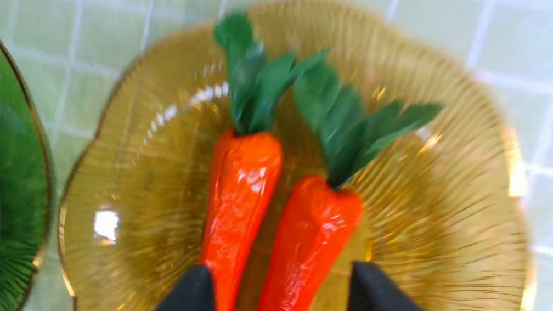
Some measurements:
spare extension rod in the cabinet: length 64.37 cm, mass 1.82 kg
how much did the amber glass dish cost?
can't tell from a photo
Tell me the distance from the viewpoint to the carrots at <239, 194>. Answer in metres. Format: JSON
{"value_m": 0.255}
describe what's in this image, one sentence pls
Two orange-red toy carrots with green leafy tops lie in an amber scalloped glass dish on a pale checked surface, with a dark green dish at the left edge and dark gripper tips at the bottom.
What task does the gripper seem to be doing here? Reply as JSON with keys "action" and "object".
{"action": "picking up or placing", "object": "toy carrot"}
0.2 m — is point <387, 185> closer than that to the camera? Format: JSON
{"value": false}
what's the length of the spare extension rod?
64.37 cm
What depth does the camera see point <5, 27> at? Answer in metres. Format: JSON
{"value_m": 0.327}
